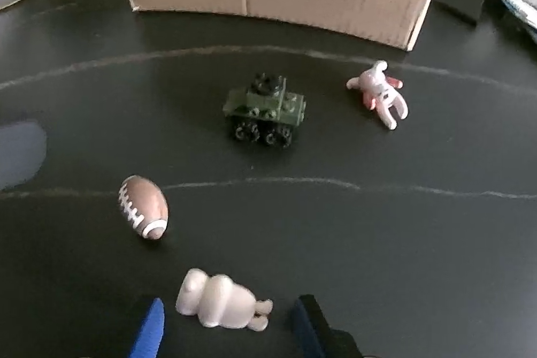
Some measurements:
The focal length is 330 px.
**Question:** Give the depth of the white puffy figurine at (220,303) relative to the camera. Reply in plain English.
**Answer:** It's 4.4 in away.

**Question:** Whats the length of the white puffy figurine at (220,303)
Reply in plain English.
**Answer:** That's around 1.4 in.

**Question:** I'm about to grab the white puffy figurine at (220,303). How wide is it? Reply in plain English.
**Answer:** I'd put it at 0.7 in.

